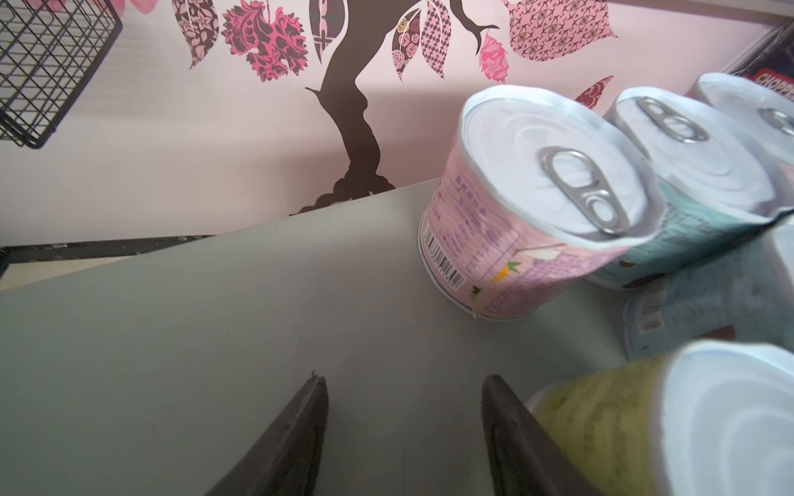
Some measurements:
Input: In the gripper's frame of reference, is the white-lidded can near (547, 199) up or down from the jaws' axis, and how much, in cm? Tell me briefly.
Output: The gripper should go 5.9 centimetres up.
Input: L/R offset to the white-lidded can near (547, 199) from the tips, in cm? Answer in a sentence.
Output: For the fingers to line up with the white-lidded can near (547, 199), the hand should shift 4.6 centimetres right.
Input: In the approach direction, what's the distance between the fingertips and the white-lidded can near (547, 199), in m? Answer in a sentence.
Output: For the fingertips to be even with the white-lidded can near (547, 199), the arm must advance 0.019 metres.
